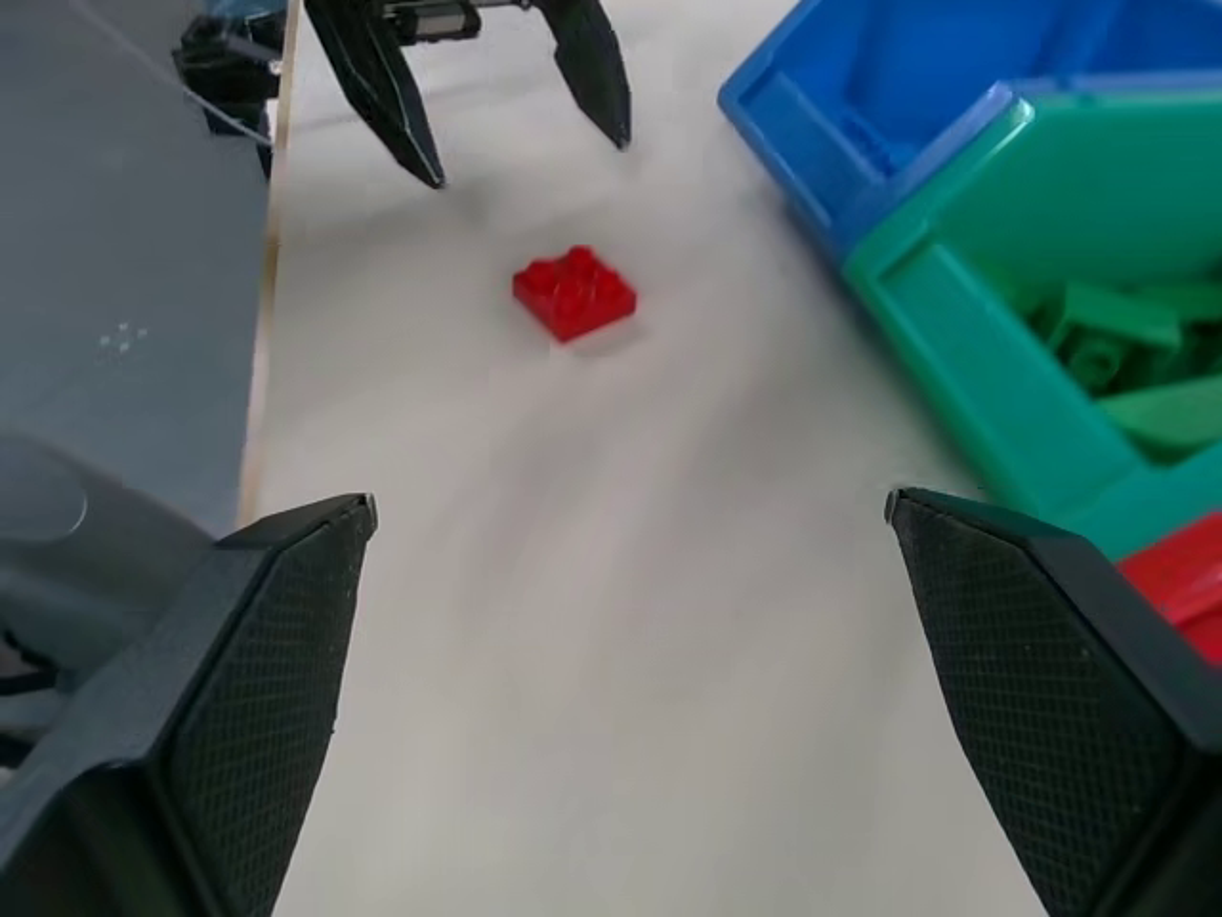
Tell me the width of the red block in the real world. about 1.3 in
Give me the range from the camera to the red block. about 10.2 in
